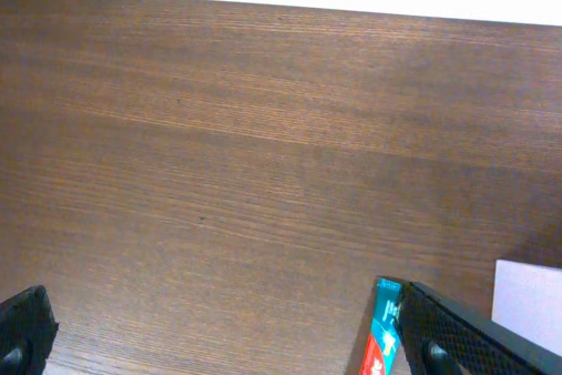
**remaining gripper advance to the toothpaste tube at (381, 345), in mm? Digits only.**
153

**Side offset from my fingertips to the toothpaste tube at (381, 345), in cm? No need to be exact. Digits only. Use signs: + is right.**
+14

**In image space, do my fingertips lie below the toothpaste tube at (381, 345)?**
no

